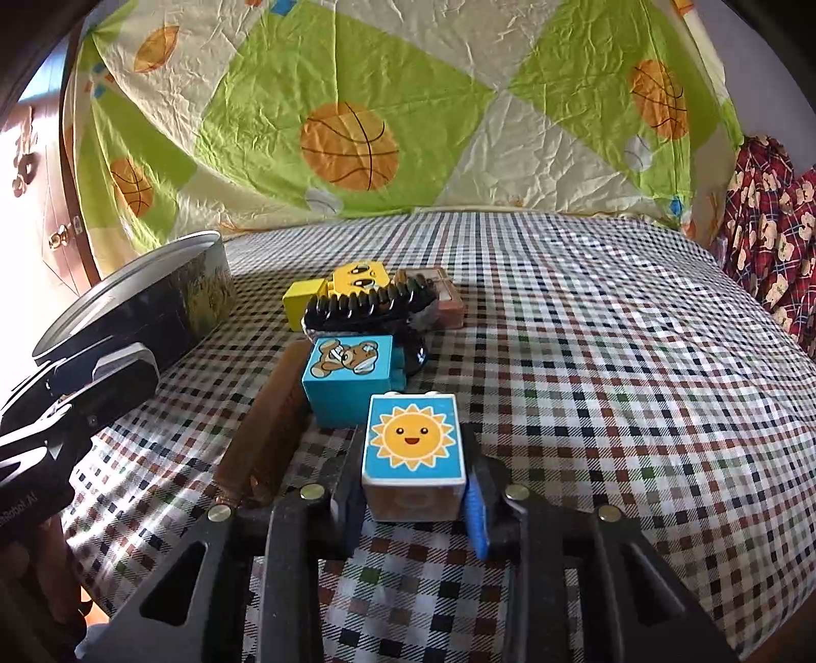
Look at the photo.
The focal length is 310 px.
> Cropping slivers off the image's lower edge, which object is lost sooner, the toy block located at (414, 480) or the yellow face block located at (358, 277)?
The toy block.
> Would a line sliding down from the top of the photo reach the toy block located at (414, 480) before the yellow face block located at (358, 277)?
No.
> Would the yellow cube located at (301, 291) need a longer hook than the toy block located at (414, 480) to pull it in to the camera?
Yes.
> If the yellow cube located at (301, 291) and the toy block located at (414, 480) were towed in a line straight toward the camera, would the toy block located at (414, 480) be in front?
Yes.
